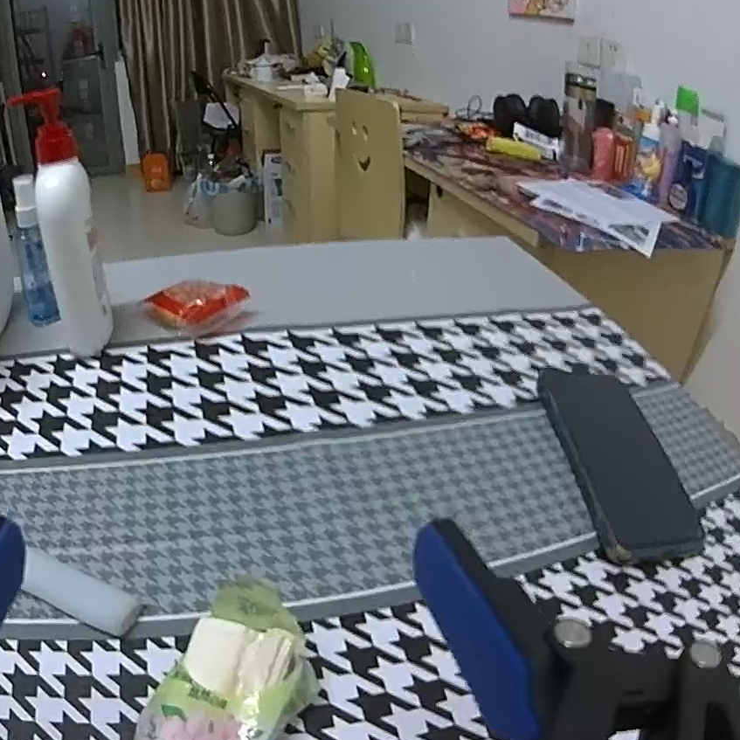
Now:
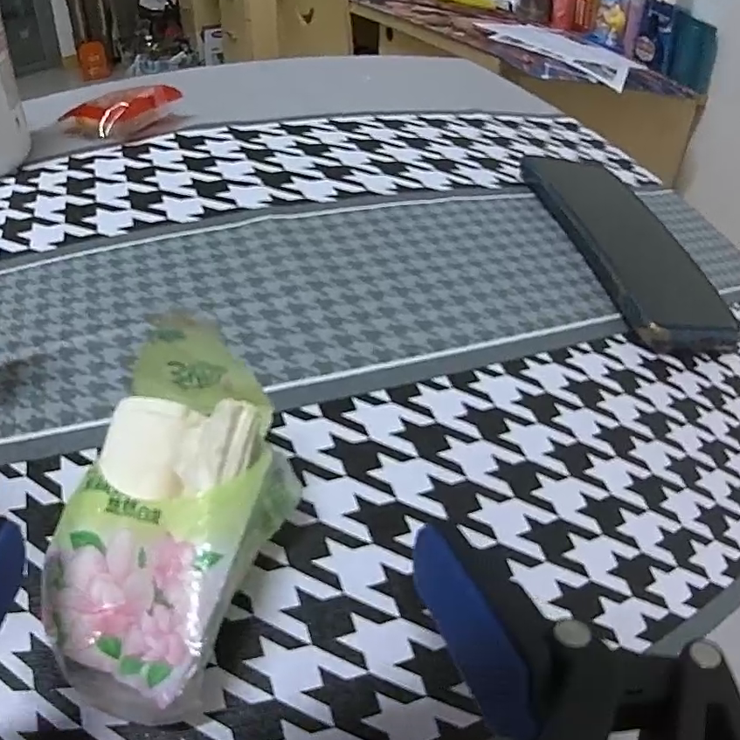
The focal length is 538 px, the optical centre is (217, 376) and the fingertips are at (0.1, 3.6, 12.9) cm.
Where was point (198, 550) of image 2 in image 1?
[248, 726]
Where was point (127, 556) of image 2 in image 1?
[200, 724]
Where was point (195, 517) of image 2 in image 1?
[249, 708]
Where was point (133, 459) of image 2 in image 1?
[209, 662]
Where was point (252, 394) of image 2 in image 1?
[292, 628]
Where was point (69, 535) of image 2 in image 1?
[161, 706]
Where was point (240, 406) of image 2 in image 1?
[284, 635]
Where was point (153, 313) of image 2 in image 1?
[220, 528]
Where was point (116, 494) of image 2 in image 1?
[196, 685]
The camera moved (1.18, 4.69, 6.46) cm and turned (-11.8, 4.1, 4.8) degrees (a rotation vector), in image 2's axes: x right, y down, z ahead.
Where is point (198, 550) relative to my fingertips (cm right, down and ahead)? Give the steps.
In image 1: (248, 726)
Lens distortion: too large to triangulate
Depth by eye ≈ 11.1 cm
Right of the camera = (x − centre x) × depth ÷ focal length = (198 − 217) × 11.1 ÷ 538 = -0.4 cm
Down from the camera = (y − centre y) × depth ÷ focal length = (550 − 376) × 11.1 ÷ 538 = 3.6 cm
Offset = (right, down, depth) − fingertips = (-0.4, 3.6, 11.1) − (0.1, 3.6, 12.9) = (-0.5, 0.0, -1.8) cm
Is that point where the fingertips would close? yes
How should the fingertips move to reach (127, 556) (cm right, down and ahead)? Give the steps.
In image 1: (200, 724)
Lens distortion: too large to triangulate
Depth by eye ≈ 11.6 cm
Right of the camera ≈ -2.0 cm
Down from the camera ≈ 4.1 cm
Offset = (right, down, depth) − fingertips = (-2.0, 4.1, 11.6) − (0.1, 3.6, 12.9) = (-2.1, 0.5, -1.3) cm
Is that point where the fingertips would close? maybe
